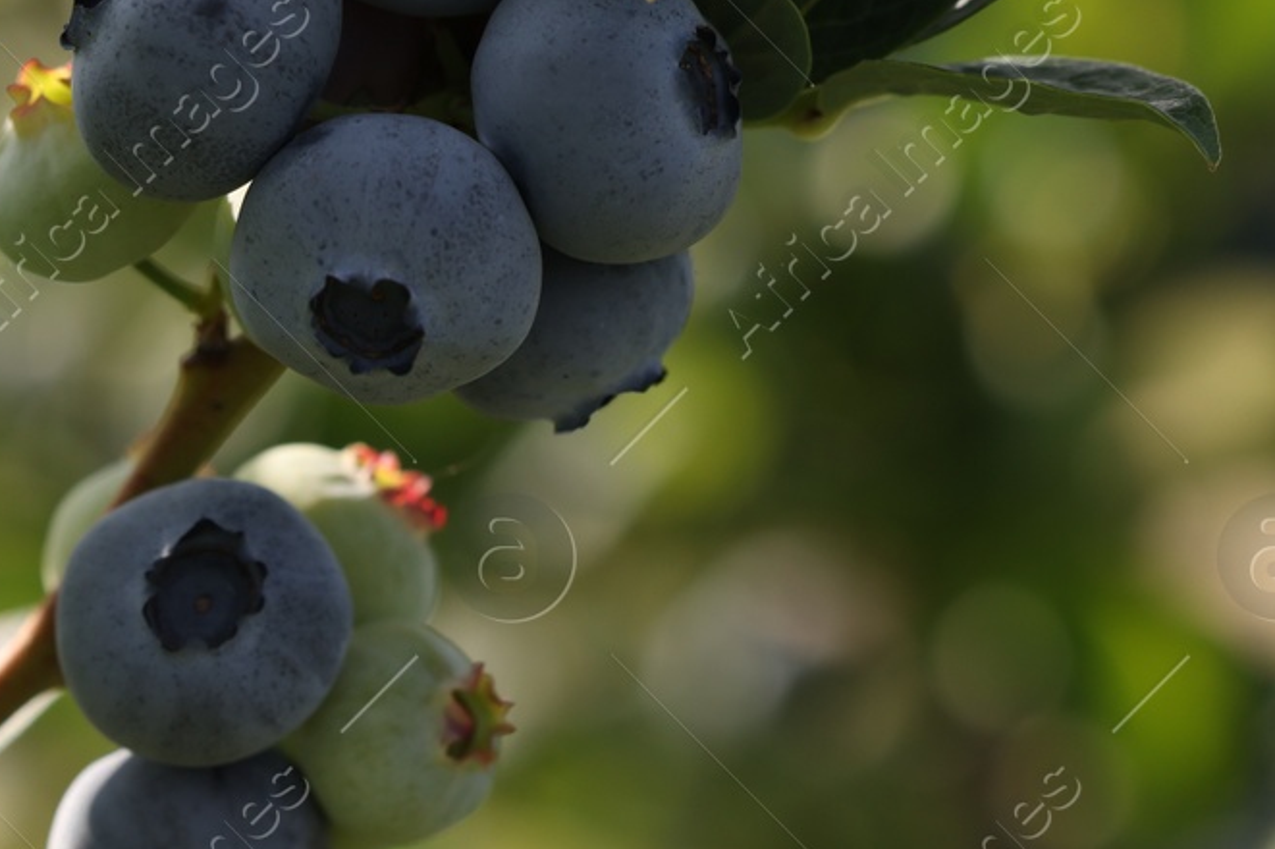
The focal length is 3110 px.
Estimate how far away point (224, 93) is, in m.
0.155
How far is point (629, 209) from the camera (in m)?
0.156
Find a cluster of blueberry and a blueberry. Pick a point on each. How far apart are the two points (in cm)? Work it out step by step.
Cluster of blueberry: pixel (438, 60), depth ≈ 17.0 cm
Blueberry: pixel (386, 259), depth ≈ 15.1 cm
Difference across the image ≈ 1.0 cm
Depth difference = 17.0 - 15.1 = 1.9 cm
Straight-line distance = sqrt(difference across the image^2 + depth difference^2) = sqrt(1.0^2 + 1.9^2) = 2.1 cm
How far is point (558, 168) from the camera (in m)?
0.155
